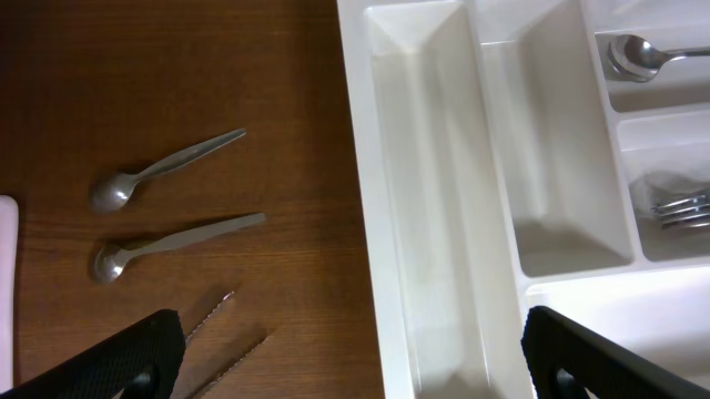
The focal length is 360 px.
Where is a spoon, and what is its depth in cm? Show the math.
Pixel: (112, 192)
Opposite edges: (92, 204), (229, 131)
Span in pixels = sqrt((229 - 92)**2 + (204 - 131)**2) = 155 px
Real span ~ 11.8 cm
Distance from the camera = focal length * real span / span in pixels = 360 * 11.8 / 155 = 27.4 cm
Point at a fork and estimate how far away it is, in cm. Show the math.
Pixel: (681, 212)
Opposite edges: (679, 195), (687, 226)
Span in pixels = sqrt((687 - 679)**2 + (226 - 195)**2) = 32 px
Real span ~ 2.5 cm
Distance from the camera = focal length * real span / span in pixels = 360 * 2.5 / 32 = 28.1 cm
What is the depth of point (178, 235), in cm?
27.2
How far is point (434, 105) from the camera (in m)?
0.290
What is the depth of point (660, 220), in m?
0.281
